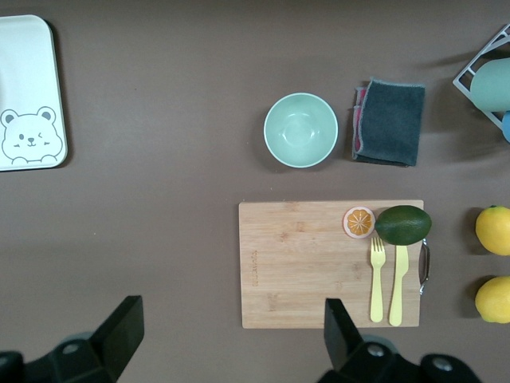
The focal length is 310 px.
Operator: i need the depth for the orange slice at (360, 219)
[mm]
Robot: 546 mm.
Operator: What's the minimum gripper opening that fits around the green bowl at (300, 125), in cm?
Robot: My estimate is 12.0 cm.
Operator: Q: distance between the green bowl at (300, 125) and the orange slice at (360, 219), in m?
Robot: Just about 0.196 m.
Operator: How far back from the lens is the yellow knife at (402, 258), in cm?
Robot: About 55.0 cm.
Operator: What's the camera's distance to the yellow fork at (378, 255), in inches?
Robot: 21.5 in.
